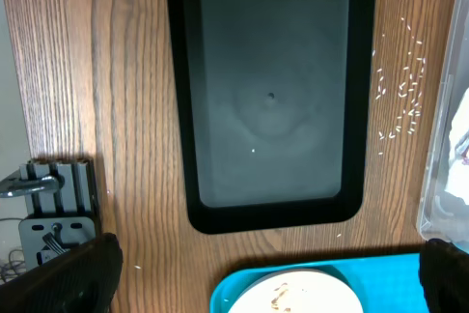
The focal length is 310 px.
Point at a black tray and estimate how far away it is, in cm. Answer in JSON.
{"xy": [272, 23], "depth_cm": 31.6}
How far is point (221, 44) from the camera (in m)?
0.313
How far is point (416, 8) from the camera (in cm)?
33.7
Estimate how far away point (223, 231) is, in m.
0.351
